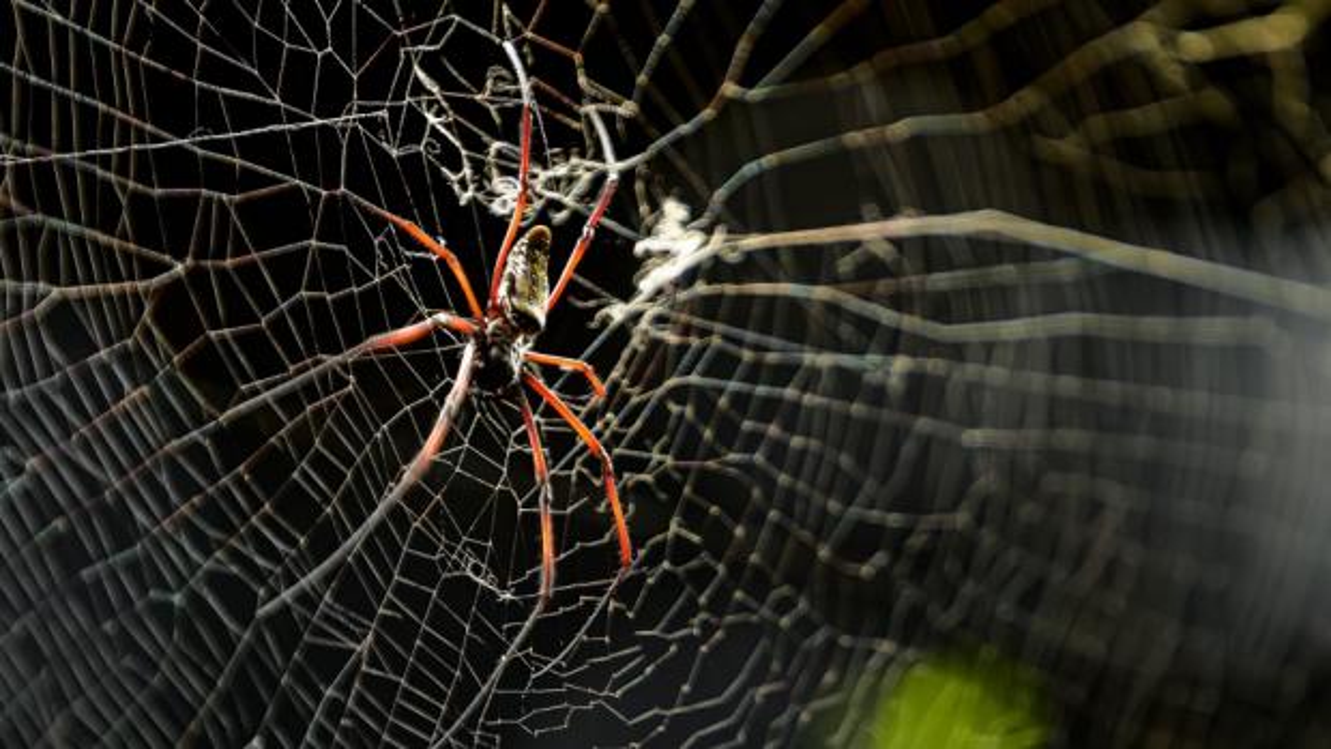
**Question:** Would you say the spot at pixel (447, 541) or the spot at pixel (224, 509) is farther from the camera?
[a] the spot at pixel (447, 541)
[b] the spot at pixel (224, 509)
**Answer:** a

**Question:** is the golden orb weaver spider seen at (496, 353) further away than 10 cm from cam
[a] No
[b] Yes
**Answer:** b

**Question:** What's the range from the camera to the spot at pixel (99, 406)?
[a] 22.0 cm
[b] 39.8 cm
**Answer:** a

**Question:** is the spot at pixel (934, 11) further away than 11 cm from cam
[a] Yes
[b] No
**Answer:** a

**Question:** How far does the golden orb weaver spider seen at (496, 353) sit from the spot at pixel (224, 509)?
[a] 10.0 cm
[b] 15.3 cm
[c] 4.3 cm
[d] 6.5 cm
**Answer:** d

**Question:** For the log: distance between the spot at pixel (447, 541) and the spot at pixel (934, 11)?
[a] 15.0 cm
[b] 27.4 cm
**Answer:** a

